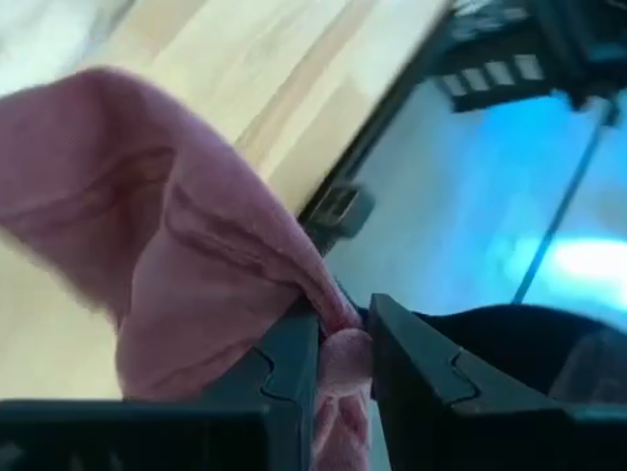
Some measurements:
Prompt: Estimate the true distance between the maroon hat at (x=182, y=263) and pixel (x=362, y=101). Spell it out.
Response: Thirty-eight centimetres

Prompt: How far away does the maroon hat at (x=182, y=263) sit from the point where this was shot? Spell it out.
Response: Eleven centimetres

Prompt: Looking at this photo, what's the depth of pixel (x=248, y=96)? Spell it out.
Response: Thirty-eight centimetres

